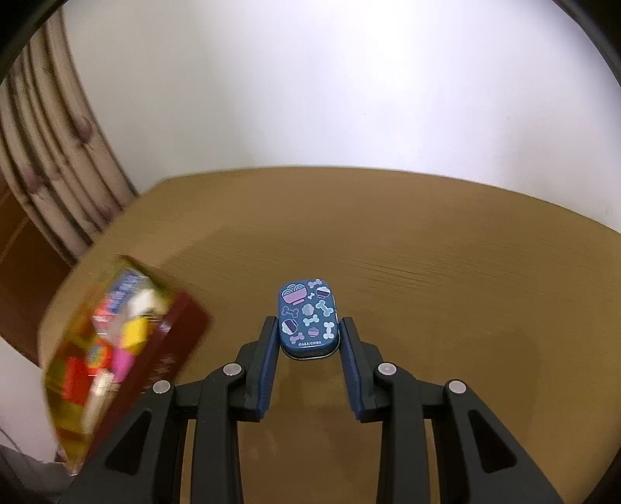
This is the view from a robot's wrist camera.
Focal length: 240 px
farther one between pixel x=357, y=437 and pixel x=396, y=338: pixel x=396, y=338
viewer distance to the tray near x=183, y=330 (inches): 7.0
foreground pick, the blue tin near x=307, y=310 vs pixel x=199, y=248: blue tin near x=307, y=310
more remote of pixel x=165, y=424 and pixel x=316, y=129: pixel x=316, y=129
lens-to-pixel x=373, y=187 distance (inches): 12.7
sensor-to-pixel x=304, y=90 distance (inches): 11.5
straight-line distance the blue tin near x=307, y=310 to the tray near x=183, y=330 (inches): 5.2
